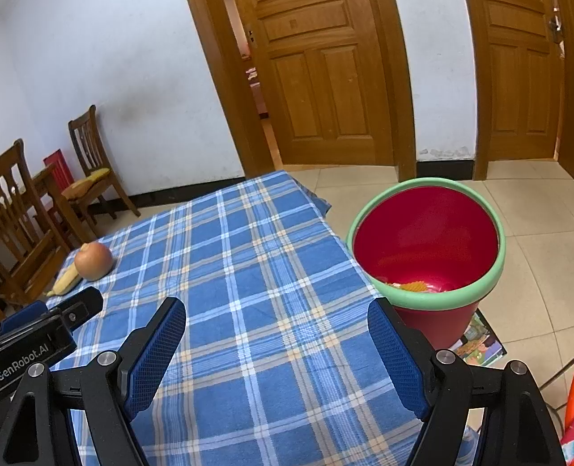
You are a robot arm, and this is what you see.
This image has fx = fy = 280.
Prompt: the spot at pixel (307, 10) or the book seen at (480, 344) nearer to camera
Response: The book seen at (480, 344)

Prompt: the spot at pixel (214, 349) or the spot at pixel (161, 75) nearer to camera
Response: The spot at pixel (214, 349)

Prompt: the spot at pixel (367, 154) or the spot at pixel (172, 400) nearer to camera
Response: The spot at pixel (172, 400)

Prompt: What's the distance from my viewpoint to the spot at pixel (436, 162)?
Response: 1.284 m

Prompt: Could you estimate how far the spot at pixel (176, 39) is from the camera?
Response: 1.121 m

